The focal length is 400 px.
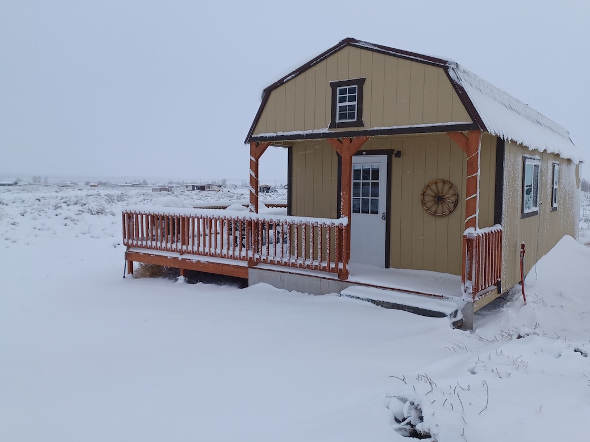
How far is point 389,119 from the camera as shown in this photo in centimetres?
642

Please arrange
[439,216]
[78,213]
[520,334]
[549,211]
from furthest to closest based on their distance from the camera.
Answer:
[78,213]
[549,211]
[439,216]
[520,334]

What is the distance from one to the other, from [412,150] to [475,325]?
133 inches

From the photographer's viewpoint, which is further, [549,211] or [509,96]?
[549,211]

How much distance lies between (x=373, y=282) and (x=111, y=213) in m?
20.3

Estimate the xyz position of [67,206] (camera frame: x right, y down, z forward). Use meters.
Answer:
(-14.78, -0.94, 25.48)

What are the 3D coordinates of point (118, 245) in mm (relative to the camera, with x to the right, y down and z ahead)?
(-6553, 916, 14612)

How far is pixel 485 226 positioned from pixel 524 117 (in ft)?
11.3

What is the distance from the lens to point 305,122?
286 inches

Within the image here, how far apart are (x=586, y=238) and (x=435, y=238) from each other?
10.4 metres

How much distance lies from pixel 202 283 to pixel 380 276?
149 inches

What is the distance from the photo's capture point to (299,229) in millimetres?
8646

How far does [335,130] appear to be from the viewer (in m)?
6.89

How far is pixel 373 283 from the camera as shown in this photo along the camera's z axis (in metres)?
6.55

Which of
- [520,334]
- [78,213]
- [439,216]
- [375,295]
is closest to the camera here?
[520,334]

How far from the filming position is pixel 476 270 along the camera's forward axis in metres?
5.80

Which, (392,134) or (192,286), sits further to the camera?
(192,286)

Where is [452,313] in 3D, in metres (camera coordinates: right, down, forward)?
(2.19, 1.29, 5.59)

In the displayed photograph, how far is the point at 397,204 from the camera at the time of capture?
7866 mm

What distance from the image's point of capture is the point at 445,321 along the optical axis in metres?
5.46

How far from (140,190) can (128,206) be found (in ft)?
153

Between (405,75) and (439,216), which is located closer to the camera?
(405,75)

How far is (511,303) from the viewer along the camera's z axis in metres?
7.10
